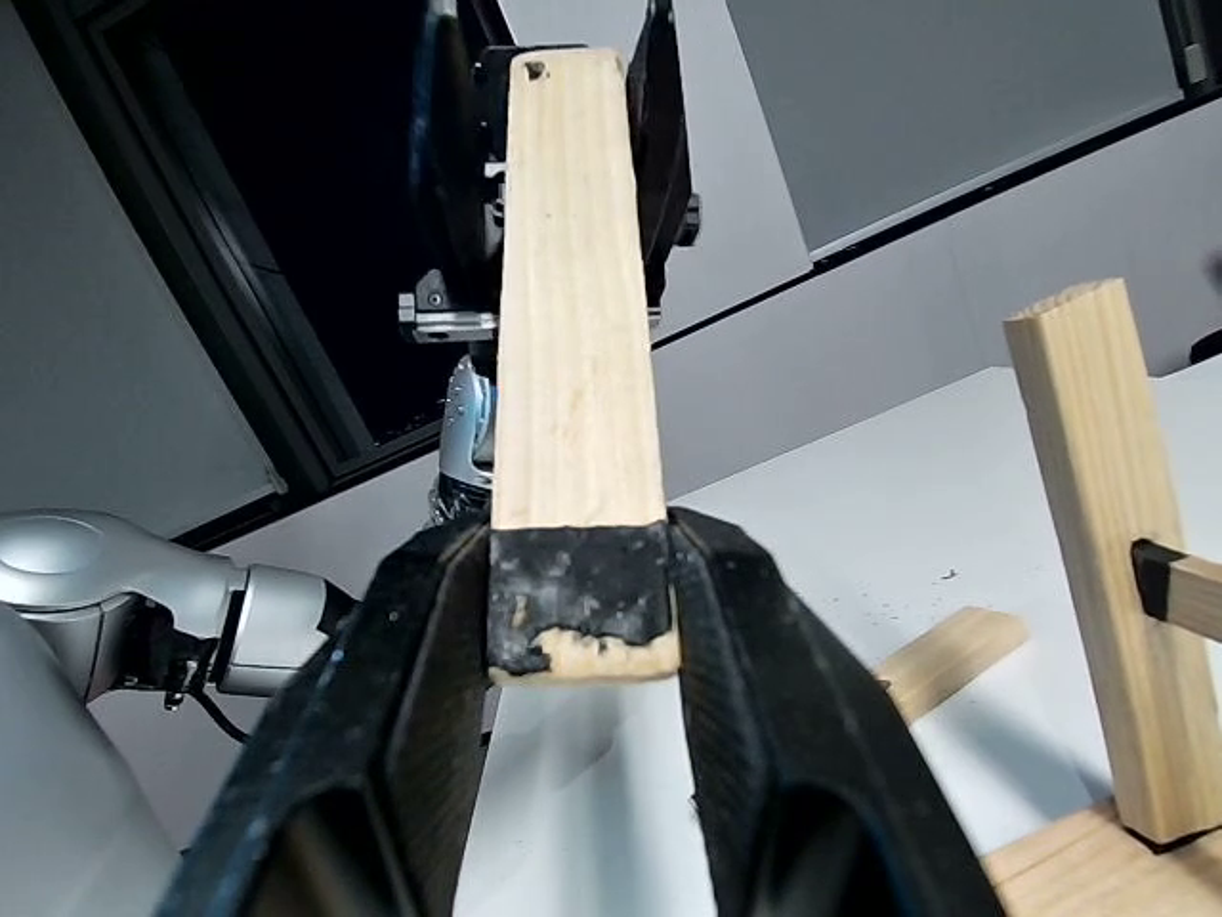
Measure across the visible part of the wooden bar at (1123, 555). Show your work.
Actual size ≈ 21.2 cm
Edge pixels: (1062, 294), (1189, 834)
Apparent size = √((1189 - 1062)² + (834 - 294)²) = 555 px
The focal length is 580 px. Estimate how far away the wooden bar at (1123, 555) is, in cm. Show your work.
Distance = focal length × actual size / apparent size = 580 × 21.2 / 555 = 22.2 cm
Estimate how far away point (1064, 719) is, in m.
0.303
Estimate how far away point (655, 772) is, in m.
0.404
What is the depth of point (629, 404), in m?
0.097
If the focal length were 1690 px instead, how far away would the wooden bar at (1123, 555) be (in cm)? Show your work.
Distance = focal length × actual size / apparent size = 1690 × 21.2 / 555 = 64.6 cm
